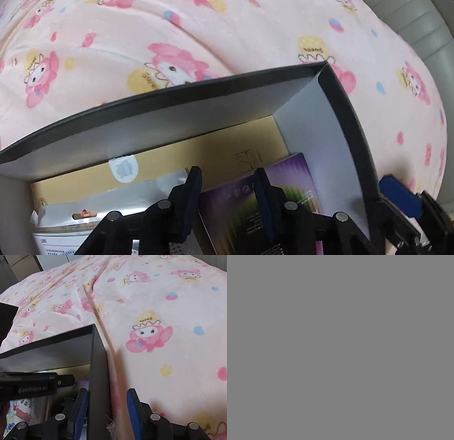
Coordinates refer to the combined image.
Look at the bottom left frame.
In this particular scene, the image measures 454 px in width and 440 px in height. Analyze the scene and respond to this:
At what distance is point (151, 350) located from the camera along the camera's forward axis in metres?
0.21

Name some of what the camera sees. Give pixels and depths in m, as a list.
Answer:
- pink blanket (184, 300): 0.230 m

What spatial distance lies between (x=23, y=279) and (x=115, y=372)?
2.19 meters

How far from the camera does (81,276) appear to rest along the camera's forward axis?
0.56m

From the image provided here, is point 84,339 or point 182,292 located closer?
point 84,339

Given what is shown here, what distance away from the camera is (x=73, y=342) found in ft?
0.68

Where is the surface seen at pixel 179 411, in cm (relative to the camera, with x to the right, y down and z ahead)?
(8.3, 7.7, 13.8)

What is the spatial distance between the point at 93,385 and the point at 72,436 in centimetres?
7.3

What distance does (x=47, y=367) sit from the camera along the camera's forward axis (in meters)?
0.25

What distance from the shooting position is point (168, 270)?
32.5 cm

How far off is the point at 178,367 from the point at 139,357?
6.9cm

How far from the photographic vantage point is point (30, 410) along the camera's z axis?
18.3cm

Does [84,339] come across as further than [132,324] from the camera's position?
No

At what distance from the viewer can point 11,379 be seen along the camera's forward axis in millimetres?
89

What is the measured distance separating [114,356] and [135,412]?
6.32 inches

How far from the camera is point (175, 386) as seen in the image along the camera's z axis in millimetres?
159

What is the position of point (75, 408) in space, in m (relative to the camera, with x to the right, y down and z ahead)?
(-0.027, 0.043, 0.084)

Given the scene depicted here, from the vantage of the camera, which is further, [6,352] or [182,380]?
[6,352]
